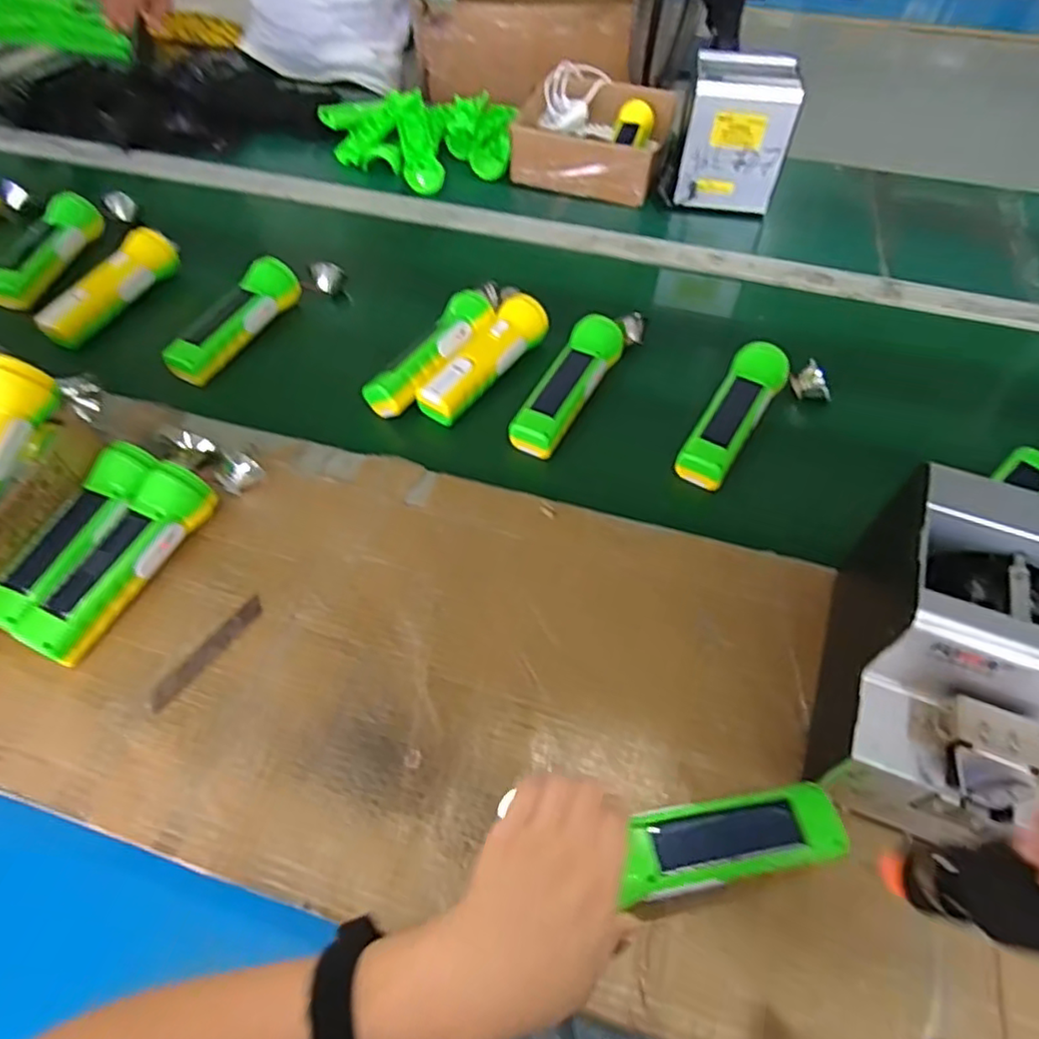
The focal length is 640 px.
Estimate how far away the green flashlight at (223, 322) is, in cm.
67.1
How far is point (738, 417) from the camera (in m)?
0.581
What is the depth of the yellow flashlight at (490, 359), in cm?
64.6
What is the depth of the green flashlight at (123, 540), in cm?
49.3
